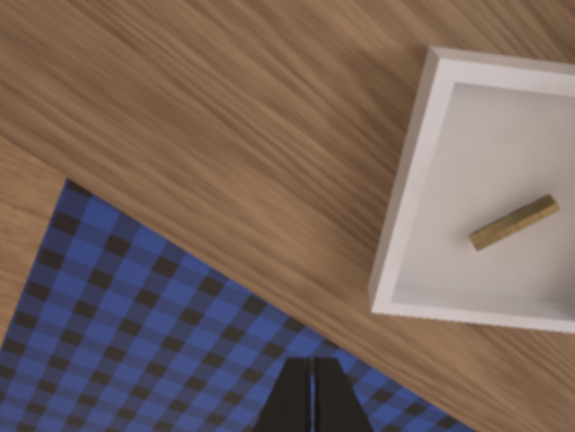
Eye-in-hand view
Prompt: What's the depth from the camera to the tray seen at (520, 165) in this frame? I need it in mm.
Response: 179 millimeters.

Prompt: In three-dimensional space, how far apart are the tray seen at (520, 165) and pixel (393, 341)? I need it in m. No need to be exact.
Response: 0.11 meters.

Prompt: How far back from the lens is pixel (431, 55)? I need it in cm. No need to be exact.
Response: 15 centimeters.

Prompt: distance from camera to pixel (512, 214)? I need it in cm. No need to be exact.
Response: 19 centimeters.

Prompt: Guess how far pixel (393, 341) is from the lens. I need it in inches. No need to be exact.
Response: 10 inches.

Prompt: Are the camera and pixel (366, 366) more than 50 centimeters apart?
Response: No.

